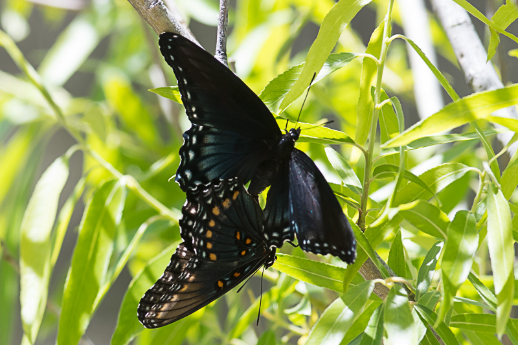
<question>Looking at the picture, what's the actual width of the green leaf located at <39, 245> in millimeters?</question>
<answer>14 mm</answer>
<question>How long is the green leaf located at <39, 245> in actual size in millimeters?</question>
<answer>79 mm</answer>
<question>Tell me which of the green leaf located at <39, 245> and the narrow willow leaf located at <501, 253> sits nearer to the lens.</question>
<answer>The narrow willow leaf</answer>
